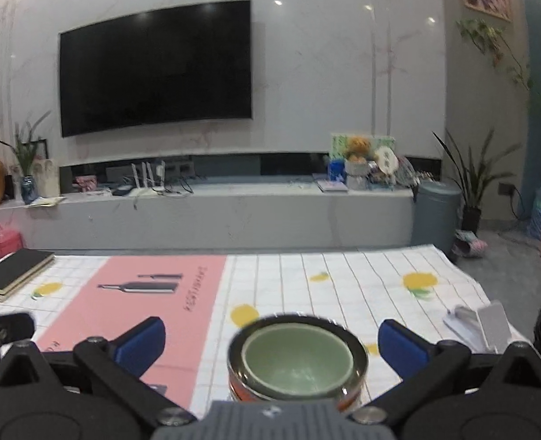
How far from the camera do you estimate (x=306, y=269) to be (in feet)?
2.21

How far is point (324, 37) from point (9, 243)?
7.447ft

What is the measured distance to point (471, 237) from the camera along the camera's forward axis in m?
1.63

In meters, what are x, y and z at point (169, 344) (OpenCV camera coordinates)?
(-0.150, 0.180, 0.446)

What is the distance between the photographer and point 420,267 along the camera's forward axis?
0.67 m

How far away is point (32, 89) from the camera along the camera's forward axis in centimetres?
168.1

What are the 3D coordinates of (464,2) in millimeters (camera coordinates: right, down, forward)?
(1260, -1461, 1543)

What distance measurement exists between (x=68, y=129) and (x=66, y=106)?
0.481 ft

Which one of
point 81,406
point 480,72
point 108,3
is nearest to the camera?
point 81,406

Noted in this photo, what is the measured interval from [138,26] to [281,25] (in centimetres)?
81.0

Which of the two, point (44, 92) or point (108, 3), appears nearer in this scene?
point (108, 3)

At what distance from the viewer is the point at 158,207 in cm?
170.0

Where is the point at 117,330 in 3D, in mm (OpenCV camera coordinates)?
(-246, 174, 469)

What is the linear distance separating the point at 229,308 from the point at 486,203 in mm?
2159

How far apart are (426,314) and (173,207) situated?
144.9cm

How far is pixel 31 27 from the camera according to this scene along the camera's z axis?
1542 mm

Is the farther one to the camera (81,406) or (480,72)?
(480,72)

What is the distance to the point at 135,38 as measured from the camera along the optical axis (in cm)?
155.5

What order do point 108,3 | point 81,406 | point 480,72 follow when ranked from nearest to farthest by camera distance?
1. point 81,406
2. point 108,3
3. point 480,72

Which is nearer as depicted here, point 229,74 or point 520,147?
point 229,74

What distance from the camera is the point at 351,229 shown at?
1.74 meters

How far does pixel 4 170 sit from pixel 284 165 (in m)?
2.04

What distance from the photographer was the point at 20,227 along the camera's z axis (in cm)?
172.5
